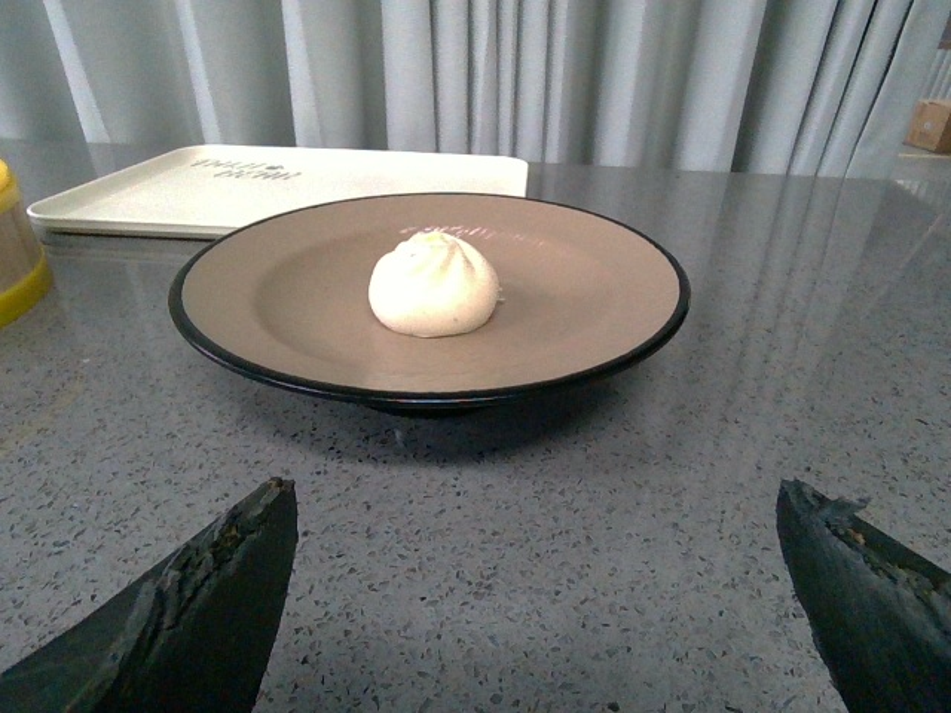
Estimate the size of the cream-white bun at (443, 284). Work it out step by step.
Actual size: about 5.7 cm
Endpoints: (370, 284), (498, 284)
Size in the image = 498 - 370 = 128 px
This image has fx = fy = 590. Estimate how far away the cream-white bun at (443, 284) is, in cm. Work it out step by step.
Distance from the camera = focal length * actual size / size in the image = 590 * 5.7 / 128 = 26.3 cm
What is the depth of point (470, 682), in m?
0.151
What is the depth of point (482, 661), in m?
0.156
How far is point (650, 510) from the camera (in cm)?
20.4
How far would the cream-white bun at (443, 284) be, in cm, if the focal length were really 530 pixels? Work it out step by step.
Distance from the camera = focal length * actual size / size in the image = 530 * 5.7 / 128 = 23.6 cm
